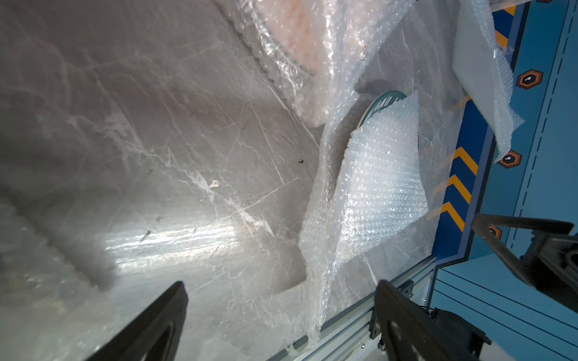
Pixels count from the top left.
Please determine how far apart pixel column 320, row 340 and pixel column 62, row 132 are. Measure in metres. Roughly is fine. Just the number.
0.37
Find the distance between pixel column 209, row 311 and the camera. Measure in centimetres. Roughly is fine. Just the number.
18
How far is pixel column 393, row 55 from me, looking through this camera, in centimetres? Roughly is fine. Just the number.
29
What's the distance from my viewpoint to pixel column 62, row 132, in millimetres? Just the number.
106
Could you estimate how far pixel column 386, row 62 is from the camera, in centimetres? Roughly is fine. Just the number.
28
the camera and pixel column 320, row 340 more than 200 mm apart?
Yes.
